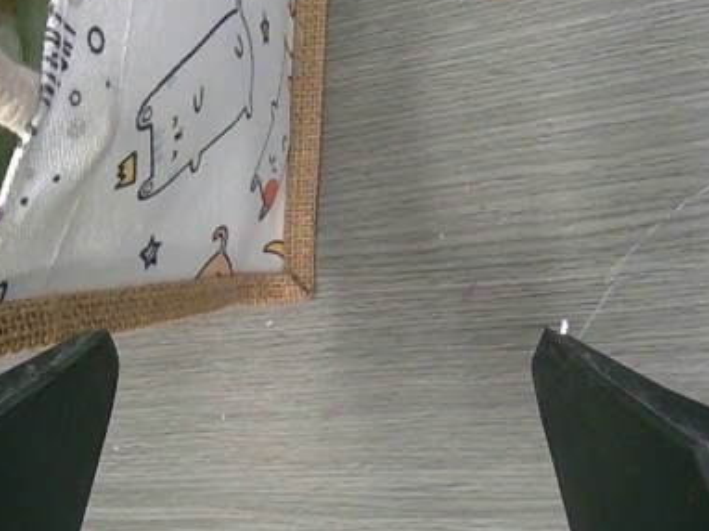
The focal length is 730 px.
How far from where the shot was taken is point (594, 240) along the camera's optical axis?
25.3 cm

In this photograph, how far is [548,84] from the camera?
0.254m

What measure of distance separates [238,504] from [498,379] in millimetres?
120

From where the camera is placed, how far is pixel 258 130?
239 millimetres

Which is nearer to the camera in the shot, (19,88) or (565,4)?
(19,88)

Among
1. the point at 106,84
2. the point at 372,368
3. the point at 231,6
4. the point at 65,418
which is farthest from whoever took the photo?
the point at 372,368

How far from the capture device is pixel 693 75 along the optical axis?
24.1 centimetres

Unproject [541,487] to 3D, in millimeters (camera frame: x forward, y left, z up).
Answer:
(263, -67, -79)

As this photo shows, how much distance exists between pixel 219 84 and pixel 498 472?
16.7 cm

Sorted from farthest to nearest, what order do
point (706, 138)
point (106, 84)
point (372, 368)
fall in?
point (372, 368), point (706, 138), point (106, 84)

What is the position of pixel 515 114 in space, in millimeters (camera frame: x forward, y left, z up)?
(258, -56, 53)

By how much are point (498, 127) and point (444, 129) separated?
0.063 feet

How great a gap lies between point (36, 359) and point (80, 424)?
0.015 meters

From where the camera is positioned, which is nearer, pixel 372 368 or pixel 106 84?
pixel 106 84

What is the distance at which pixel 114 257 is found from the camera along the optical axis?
178mm

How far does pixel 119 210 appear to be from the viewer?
0.568 feet

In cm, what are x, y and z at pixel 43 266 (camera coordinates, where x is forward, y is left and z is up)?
(15.4, 6.7, 0.0)

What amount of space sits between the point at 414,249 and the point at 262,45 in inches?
3.59

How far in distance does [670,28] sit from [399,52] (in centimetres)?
9.2

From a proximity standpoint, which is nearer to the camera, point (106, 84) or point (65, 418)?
point (65, 418)

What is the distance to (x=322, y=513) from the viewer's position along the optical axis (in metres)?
0.288

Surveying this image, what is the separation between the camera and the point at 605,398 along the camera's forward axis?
0.114 metres

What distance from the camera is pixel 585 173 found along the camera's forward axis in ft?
0.827
